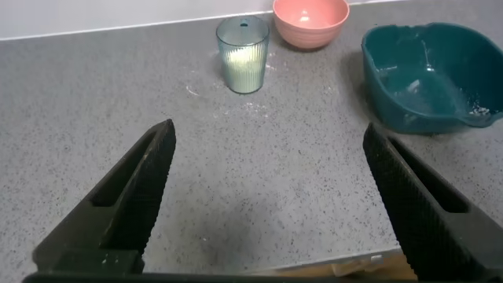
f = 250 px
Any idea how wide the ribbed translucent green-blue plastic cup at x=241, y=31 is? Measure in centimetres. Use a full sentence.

The true width of the ribbed translucent green-blue plastic cup at x=241, y=31 is 7.5 cm.

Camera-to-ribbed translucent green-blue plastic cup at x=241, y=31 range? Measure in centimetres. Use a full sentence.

Along the camera's viewing axis, the ribbed translucent green-blue plastic cup at x=241, y=31 is 41.2 cm out.

